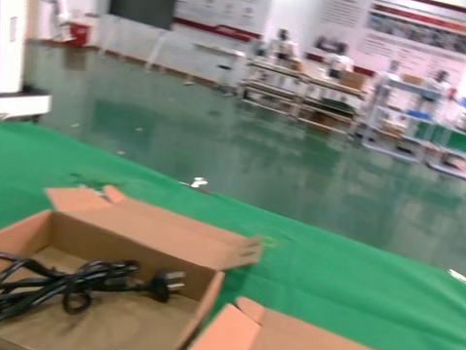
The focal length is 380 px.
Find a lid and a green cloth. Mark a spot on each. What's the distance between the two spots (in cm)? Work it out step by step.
Lid: at (192, 240), depth ≈ 60.4 cm
Green cloth: at (384, 300), depth ≈ 61.5 cm
Offset across the image ≈ 32.4 cm
Depth offset = 61.5 - 60.4 = 1.1 cm
Total distance = √(offset across the image² + depth offset²) = √(32.4² + 1.1²) = 32.4 cm
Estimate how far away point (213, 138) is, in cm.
441.4
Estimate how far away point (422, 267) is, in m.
0.77
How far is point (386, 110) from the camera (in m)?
5.88
